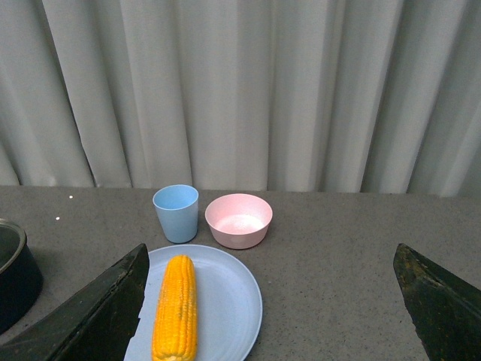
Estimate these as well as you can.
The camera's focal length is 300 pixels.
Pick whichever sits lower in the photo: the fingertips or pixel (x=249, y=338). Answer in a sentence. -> In the photo, pixel (x=249, y=338) appears lower than the fingertips.
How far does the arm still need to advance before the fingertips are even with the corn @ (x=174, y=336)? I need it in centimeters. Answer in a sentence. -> The fingertips would draw even with the corn @ (x=174, y=336) after a forward move of 12 cm.
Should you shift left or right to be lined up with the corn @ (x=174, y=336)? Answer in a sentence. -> The corn @ (x=174, y=336) lies to the gripper's left.
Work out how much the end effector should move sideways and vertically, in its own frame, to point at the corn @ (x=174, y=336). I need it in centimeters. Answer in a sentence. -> In the gripper frame, pointing the fingers straight at the corn @ (x=174, y=336) calls for a shift of 8 cm left and 23 cm down.
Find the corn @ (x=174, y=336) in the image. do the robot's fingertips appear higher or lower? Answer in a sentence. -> In the image, the robot's fingertips appear higher than the corn @ (x=174, y=336).
